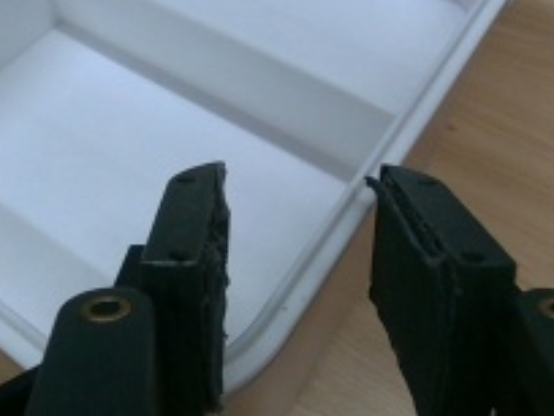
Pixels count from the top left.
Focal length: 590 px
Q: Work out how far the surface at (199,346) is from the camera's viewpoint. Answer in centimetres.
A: 7.2 centimetres
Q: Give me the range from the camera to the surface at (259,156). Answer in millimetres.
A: 132 millimetres
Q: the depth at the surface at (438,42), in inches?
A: 6.3 inches
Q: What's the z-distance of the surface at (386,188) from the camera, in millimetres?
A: 89 millimetres
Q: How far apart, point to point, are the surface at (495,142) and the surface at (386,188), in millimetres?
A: 210 millimetres
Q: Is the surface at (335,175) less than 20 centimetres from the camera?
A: Yes
